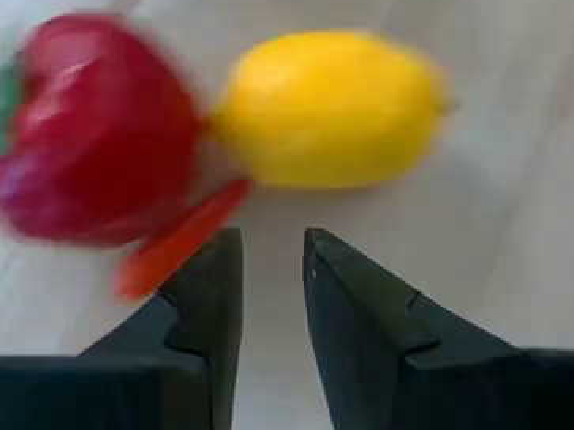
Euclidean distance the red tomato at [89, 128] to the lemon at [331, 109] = 6.3 centimeters.
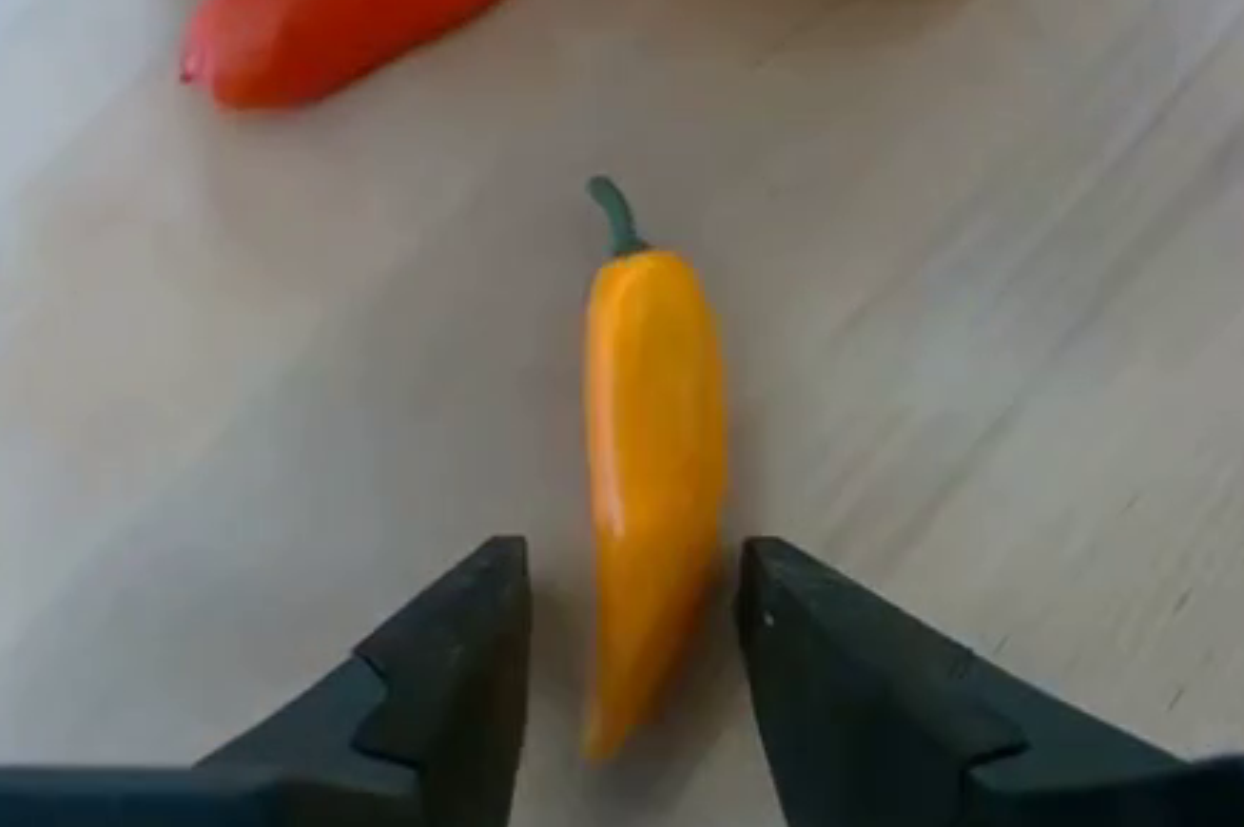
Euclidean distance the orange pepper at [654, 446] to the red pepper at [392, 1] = 6.4 centimeters.
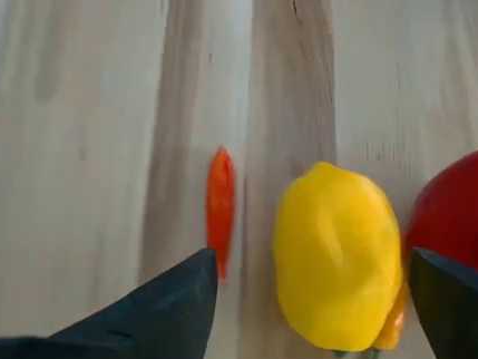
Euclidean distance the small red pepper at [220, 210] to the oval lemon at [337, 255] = 6.0 centimeters.
